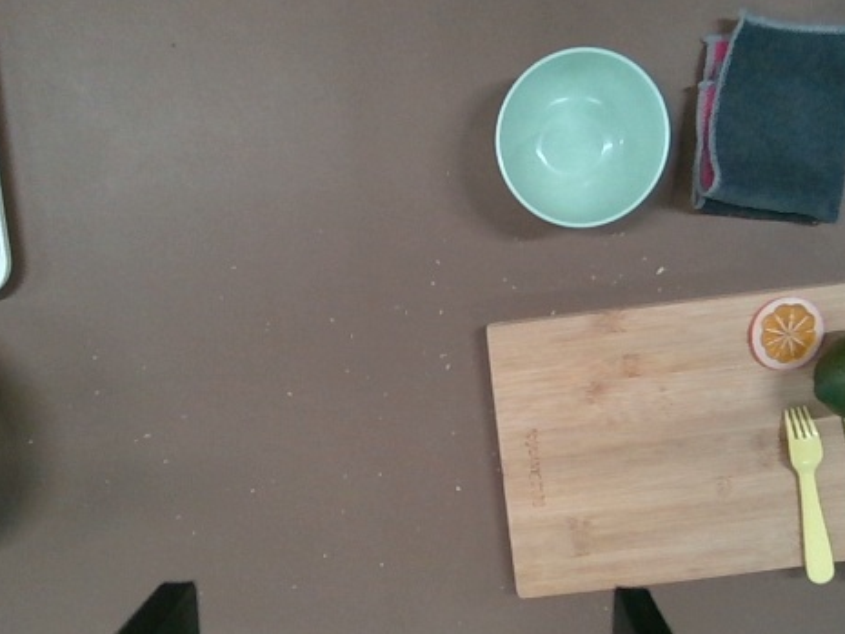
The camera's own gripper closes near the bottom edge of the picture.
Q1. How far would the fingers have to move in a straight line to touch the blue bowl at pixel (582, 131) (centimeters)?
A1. 43.3 cm away.

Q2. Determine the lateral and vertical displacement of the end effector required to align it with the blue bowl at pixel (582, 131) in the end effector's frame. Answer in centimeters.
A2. Aligning the claw with the blue bowl at pixel (582, 131) in the gripper's frame takes 10.6 cm right and 17.8 cm up.

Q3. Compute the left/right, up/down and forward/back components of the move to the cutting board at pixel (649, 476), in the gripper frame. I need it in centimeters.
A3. The gripper should go 17.1 cm right, 9.3 cm down and 40.3 cm forward.

